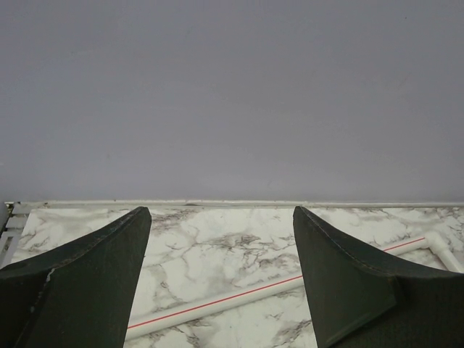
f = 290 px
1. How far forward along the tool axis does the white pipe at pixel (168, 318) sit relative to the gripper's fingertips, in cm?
The white pipe at pixel (168, 318) is 3.4 cm ahead.
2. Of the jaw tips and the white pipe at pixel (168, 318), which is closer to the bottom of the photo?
The white pipe at pixel (168, 318) is nearer the bottom of the photo than the jaw tips.
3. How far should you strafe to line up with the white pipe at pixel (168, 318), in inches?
Maybe 3.8 in to the left.
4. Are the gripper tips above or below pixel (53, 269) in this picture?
The gripper tips appear above pixel (53, 269) in the picture.
